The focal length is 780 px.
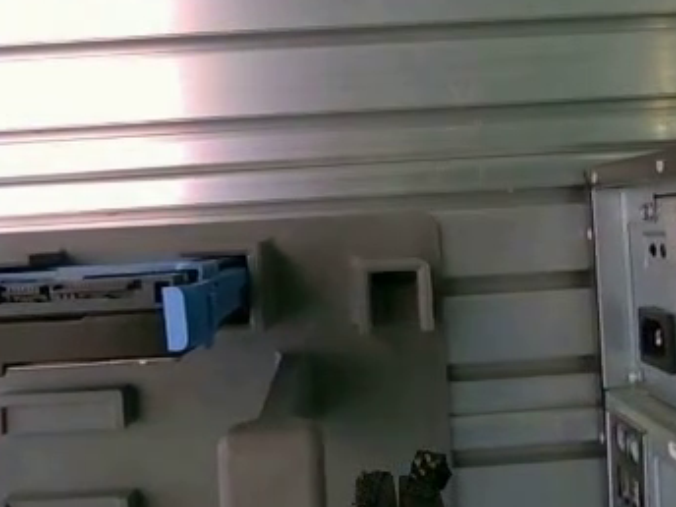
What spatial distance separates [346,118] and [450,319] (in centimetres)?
10.5

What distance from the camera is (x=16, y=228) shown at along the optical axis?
361 millimetres

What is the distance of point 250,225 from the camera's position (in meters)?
0.36

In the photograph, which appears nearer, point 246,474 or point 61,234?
point 246,474

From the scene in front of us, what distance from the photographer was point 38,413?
0.35m

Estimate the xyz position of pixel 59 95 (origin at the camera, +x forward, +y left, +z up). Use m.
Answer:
(0.359, 0.129, 0.074)

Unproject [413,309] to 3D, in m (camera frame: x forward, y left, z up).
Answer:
(0.347, -0.034, -0.024)

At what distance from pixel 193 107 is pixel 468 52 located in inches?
5.16

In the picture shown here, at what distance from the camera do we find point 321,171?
361 millimetres

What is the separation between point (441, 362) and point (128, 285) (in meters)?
0.19

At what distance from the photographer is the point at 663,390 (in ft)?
1.05

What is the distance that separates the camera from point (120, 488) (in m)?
0.36

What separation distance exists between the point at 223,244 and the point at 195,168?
38 millimetres

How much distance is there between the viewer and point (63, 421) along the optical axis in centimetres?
34.8

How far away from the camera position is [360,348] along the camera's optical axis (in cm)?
35.8

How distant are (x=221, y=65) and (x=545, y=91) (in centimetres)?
15.2

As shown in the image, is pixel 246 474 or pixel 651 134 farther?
pixel 651 134

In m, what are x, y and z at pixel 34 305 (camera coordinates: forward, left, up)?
(0.207, 0.080, -0.014)

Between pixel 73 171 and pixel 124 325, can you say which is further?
pixel 73 171

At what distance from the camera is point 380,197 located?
1.185ft

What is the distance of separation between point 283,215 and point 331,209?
0.072 ft
